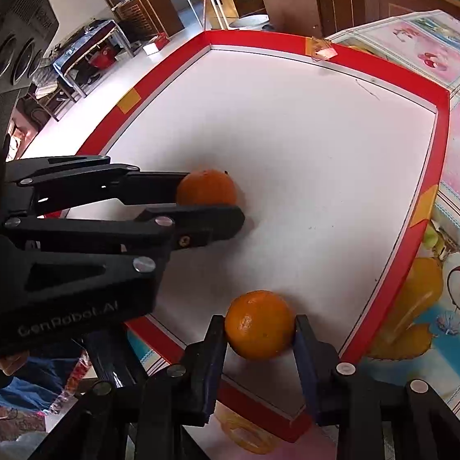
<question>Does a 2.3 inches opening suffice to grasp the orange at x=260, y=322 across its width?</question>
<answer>yes</answer>
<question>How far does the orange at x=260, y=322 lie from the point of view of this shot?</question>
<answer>0.103 meters</answer>
